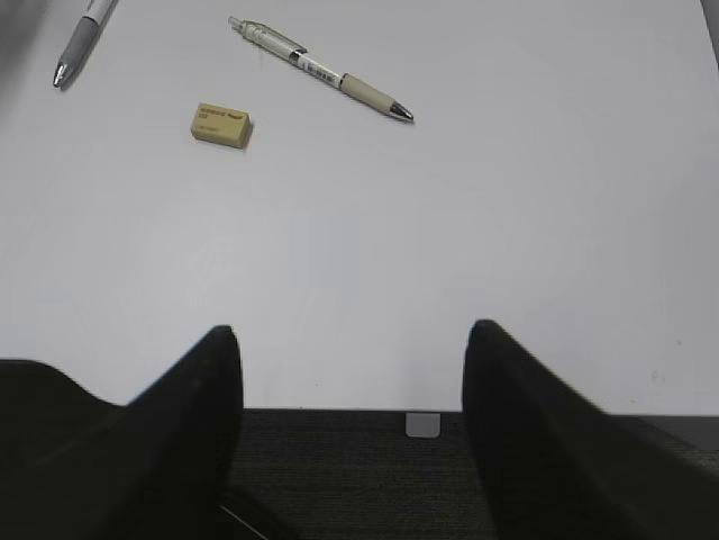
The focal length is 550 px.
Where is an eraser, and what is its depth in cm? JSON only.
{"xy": [216, 124], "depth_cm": 34.9}
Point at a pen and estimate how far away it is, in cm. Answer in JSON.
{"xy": [255, 33], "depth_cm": 37.8}
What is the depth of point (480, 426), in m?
0.109
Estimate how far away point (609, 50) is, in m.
0.395
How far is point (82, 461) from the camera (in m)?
0.070
